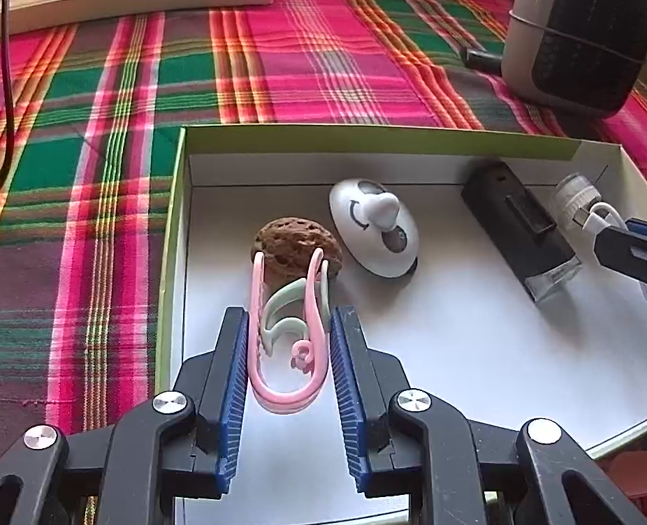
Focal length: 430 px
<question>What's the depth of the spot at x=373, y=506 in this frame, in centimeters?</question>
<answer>Roughly 12.4cm</answer>
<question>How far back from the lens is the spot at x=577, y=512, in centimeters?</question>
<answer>Roughly 5.6cm</answer>
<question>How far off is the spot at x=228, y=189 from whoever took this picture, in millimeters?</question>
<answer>Roughly 187mm</answer>
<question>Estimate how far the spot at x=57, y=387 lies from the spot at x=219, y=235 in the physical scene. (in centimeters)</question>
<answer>Roughly 8.9cm</answer>
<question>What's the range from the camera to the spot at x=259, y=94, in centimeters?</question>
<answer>Roughly 23.2cm</answer>
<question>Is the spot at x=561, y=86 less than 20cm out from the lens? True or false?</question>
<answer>False</answer>
